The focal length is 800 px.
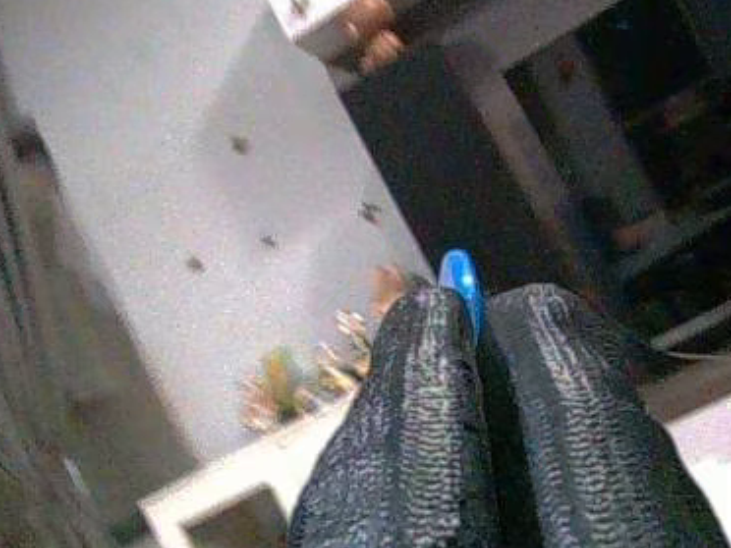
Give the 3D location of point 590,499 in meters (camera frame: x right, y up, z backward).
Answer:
(0.017, -0.017, -0.059)

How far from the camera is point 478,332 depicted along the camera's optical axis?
0.089 metres

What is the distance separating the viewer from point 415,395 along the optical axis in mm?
69

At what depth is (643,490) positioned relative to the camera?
6.1 cm

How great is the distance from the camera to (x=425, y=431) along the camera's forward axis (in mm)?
66

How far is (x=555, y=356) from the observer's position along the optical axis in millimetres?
76

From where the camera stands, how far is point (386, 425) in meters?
0.067

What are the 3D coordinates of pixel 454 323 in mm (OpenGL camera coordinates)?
(9, -5, -82)

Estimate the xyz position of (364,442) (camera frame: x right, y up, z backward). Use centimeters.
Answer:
(0.0, -1.4, -6.7)

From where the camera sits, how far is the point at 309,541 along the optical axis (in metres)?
0.064

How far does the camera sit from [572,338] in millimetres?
79

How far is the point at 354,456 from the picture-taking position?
67mm
